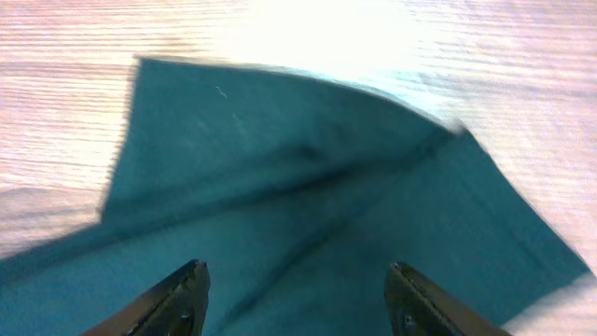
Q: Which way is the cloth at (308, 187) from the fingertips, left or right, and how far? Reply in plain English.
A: My estimate is 0.8 cm right.
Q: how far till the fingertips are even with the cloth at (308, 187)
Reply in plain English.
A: 10.2 cm along the approach axis.
